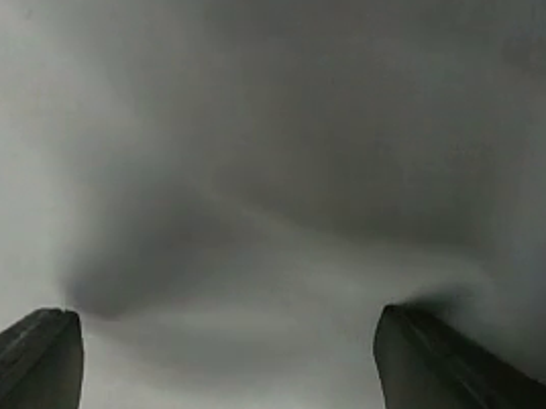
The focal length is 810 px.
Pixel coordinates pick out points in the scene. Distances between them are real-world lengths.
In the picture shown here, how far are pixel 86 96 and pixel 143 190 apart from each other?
0.021 meters

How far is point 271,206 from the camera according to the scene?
0.142 metres

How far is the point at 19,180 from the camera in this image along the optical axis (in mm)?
163

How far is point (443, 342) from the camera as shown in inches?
4.66

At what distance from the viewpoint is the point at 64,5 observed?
126 millimetres

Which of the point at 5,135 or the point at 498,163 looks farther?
the point at 5,135

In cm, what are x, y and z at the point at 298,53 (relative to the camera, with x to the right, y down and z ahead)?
(0.4, -2.2, 11.8)

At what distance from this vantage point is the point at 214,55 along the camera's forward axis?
12.3 cm

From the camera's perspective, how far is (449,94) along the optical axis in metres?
0.116

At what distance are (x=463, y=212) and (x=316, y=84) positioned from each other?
0.106ft

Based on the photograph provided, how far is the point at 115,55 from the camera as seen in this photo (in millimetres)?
129

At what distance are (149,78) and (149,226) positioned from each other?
1.42 inches

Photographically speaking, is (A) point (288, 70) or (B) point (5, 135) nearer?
(A) point (288, 70)

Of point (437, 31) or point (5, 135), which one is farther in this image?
point (5, 135)

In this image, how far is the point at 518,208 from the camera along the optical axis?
4.99 inches

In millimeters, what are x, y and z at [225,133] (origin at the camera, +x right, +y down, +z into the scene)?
(-8, -12, 132)

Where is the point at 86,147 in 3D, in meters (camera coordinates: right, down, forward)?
(-0.035, -0.011, 0.148)

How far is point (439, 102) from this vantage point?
0.118 meters

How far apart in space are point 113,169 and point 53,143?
13 millimetres

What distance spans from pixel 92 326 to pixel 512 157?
109 millimetres

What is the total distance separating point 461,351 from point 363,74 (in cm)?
4.2
